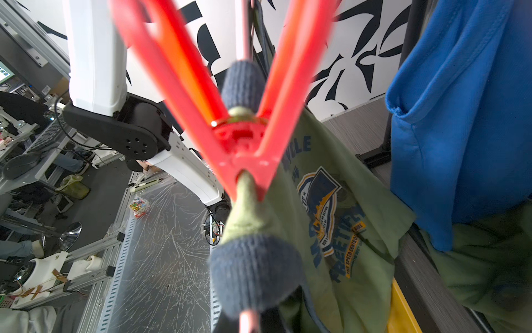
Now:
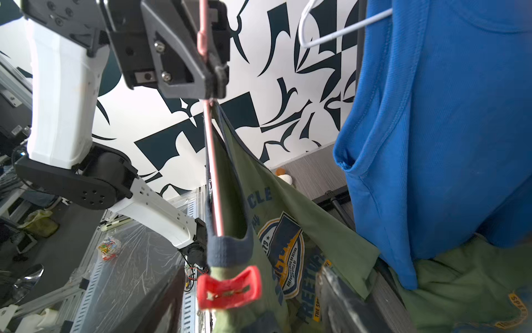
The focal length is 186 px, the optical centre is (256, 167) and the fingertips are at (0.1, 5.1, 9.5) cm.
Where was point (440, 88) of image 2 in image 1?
out of view
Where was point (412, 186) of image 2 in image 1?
[472, 139]
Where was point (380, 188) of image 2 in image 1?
[432, 141]
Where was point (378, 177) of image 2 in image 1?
[432, 127]
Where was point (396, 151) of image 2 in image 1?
[467, 91]
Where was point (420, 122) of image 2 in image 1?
[509, 53]
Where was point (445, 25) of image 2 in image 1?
out of view
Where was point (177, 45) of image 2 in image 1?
out of view
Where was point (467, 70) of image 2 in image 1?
out of view
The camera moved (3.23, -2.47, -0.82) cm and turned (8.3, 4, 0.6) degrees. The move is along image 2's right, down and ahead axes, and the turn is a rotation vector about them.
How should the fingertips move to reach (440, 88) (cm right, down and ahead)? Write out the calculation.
In image 1: out of view, so can't triangulate
Depth ≈ 16.9 cm
Right of the camera ≈ 16.8 cm
Down from the camera ≈ -6.7 cm
From the fingertips = (right, down, depth) − fingertips = (16.8, -6.7, 16.9) − (0.1, 5.1, 9.5) = (16.7, -11.8, 7.4) cm
Is that point where the fingertips would close? no
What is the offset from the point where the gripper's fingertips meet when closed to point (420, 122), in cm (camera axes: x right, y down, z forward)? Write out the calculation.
In image 1: (509, 53)
Lens distortion: small
With the camera's turn undone = (509, 53) rotated by (-8.3, -4, -0.6) degrees = (459, 92)
Parallax in x = 459 − 420 = 39 px
Pixels from centre = 459 − 256 = 203 px
Depth = (focal length × move right − pixels from centre × move ahead) ÷ parallax = (186 × 3.23 − 203 × (-0.82)) ÷ 39 = (600.78 − (-166.46)) ÷ 39 = 767.24 ÷ 39 = 19.7 cm
Right of the camera ≈ 17.5 cm
Down from the camera ≈ -4.5 cm
From the fingertips = (right, down, depth) − fingertips = (17.5, -4.5, 19.7) − (0.1, 5.1, 9.5) = (17.4, -9.6, 10.2) cm
Is that point where the fingertips would close? no
